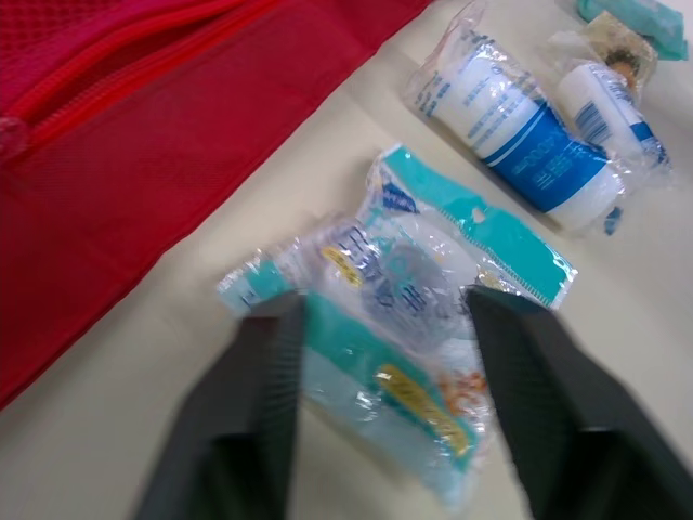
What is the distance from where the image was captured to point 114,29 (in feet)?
0.37

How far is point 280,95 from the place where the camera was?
0.463ft

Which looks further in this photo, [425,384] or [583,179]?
[583,179]

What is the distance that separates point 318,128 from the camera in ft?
0.48

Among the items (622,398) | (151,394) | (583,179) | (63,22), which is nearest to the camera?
(622,398)

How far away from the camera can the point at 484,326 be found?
8.9cm

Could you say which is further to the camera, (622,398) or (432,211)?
(432,211)

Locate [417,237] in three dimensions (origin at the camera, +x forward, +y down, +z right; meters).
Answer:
(0.121, -0.007, 0.019)

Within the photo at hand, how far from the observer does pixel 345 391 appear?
10.4cm

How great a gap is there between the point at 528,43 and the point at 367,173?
0.19m

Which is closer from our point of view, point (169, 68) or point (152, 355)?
point (152, 355)

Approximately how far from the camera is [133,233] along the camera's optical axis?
103 millimetres

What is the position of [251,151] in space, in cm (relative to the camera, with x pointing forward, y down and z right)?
(12.9, -3.4, -3.0)

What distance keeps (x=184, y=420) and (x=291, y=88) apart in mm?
117

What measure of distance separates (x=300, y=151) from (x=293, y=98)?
0.02 metres

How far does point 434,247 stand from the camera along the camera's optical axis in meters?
0.12

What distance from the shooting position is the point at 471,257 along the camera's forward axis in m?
0.13

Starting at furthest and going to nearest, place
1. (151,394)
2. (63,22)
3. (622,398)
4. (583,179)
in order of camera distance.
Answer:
(583,179) → (63,22) → (151,394) → (622,398)

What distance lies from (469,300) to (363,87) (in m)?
0.11

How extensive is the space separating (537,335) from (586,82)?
0.676 feet

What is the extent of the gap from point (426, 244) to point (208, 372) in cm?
7.3

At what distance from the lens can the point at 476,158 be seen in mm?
178

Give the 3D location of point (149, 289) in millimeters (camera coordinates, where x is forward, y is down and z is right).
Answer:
(97, 6, -46)
